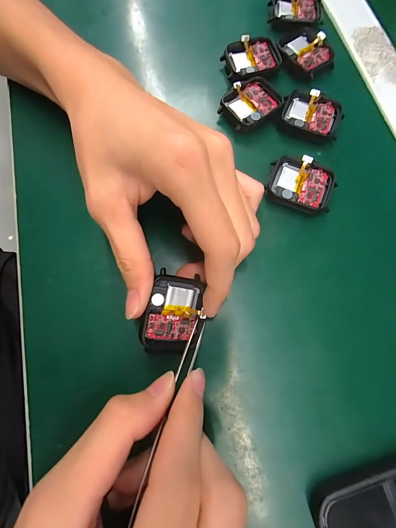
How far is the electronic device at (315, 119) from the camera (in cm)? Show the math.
Endpoints: (284, 103), (338, 123)
Actual size ≈ 4.6 cm
Apparent size = √((338 − 284)² + (123 − 103)²) = 58 px
Focal length ≈ 250 px
Depth = focal length × actual size / apparent size = 250 × 4.6 / 58 = 19.8 cm
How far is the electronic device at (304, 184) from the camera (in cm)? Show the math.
Endpoints: (271, 163), (336, 186)
Actual size ≈ 5.0 cm
Apparent size = √((336 − 271)² + (186 − 163)²) = 69 px
Depth = focal length × actual size / apparent size = 250 × 5.0 / 69 = 18.1 cm
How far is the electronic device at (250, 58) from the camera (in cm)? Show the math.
Endpoints: (219, 58), (281, 58)
Actual size ≈ 5.2 cm
Apparent size = 281 − 219 = 62 px
Depth = focal length × actual size / apparent size = 250 × 5.2 / 62 = 21.0 cm
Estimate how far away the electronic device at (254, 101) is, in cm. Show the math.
Endpoints: (229, 124), (270, 85)
Actual size ≈ 4.5 cm
Apparent size = √((270 − 229)² + (124 − 85)²) = 57 px
Depth = focal length × actual size / apparent size = 250 × 4.5 / 57 = 19.7 cm
